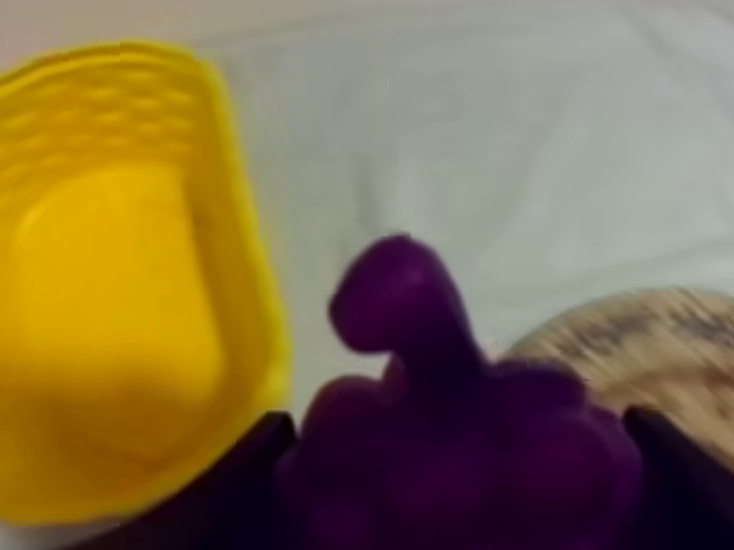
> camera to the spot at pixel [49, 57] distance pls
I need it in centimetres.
Approximately 33.7 cm
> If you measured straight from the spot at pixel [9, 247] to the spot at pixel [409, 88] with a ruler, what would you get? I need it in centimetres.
Approximately 28.4 cm
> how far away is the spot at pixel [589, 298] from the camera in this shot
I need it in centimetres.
Approximately 42.2 cm
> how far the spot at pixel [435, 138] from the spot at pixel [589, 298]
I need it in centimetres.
Approximately 14.3 cm
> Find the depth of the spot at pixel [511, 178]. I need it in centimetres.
Approximately 44.6 cm
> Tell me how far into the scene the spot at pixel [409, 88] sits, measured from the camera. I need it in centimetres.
Approximately 46.5 cm
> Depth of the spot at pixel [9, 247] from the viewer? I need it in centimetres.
Approximately 40.7 cm
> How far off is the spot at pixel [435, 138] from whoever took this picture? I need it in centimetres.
Approximately 45.4 cm
